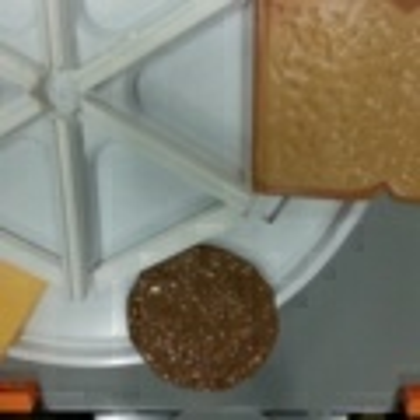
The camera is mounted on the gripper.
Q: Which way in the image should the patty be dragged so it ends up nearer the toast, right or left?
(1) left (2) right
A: (2) right
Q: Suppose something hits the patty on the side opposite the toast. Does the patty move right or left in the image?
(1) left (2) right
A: (2) right
